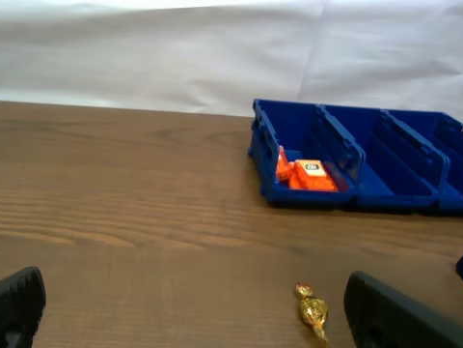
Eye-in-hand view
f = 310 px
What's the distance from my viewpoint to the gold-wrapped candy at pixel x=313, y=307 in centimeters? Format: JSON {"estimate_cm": 26.5}
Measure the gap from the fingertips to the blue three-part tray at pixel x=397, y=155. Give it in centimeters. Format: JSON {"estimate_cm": 44.0}
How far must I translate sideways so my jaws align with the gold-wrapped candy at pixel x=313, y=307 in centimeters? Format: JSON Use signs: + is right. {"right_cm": 10.0}
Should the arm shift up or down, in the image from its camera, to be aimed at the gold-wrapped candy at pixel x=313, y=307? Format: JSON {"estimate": "down"}
